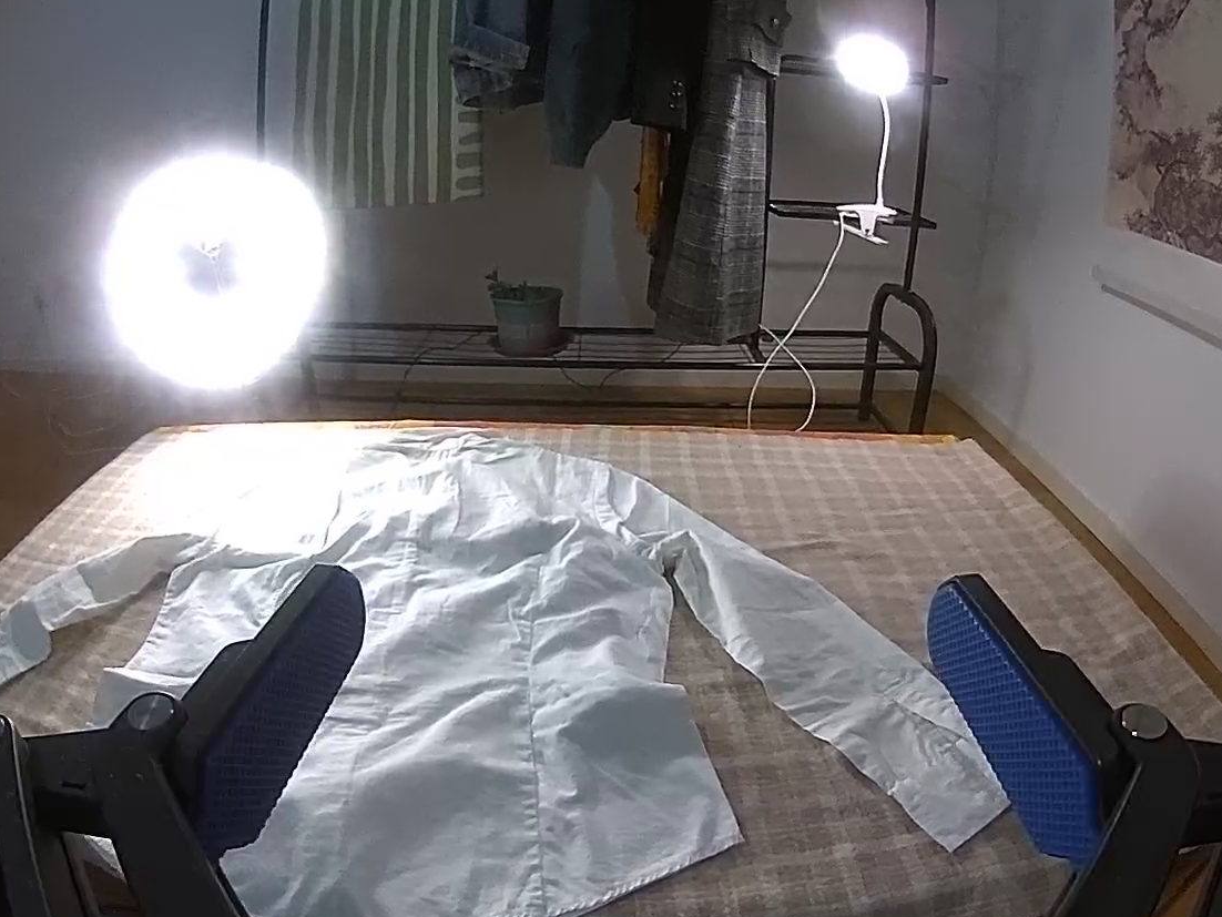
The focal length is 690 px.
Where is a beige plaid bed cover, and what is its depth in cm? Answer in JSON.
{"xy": [830, 874], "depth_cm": 31.4}
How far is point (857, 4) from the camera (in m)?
1.425
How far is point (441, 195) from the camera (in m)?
1.341
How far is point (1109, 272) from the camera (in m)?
1.199
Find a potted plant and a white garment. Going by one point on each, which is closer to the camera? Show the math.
Potted plant: at (527, 314), depth ≈ 142.2 cm
White garment: at (502, 768), depth ≈ 38.4 cm
Depths: 38.4 < 142.2
Closer: white garment
